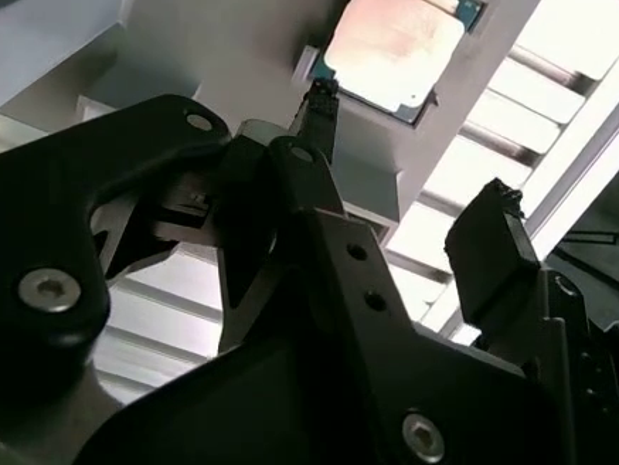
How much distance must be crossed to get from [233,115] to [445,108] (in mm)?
91

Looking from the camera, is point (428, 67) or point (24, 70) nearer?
point (24, 70)

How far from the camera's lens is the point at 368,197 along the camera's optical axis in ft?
0.745

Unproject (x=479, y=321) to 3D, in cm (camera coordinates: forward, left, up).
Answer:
(12.8, -3.9, -2.0)

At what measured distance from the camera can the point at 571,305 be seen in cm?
10.9

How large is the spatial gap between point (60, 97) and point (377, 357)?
0.729 feet

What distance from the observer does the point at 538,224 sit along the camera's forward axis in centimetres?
27.2

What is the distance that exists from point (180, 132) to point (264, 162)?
17 mm

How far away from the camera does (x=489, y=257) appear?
0.438 ft

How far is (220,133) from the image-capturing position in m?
0.109

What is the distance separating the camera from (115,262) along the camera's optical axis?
4.13 inches

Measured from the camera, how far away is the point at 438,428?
66 mm

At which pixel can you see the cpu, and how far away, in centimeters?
[395, 41], 20.2 centimeters

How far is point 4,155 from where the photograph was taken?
0.271 ft

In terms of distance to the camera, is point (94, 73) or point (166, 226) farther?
point (94, 73)

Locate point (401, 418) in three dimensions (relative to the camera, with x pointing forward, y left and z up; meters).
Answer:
(0.064, -0.011, -0.021)

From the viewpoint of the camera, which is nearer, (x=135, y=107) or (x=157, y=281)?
(x=135, y=107)

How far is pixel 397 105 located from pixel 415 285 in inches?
4.58
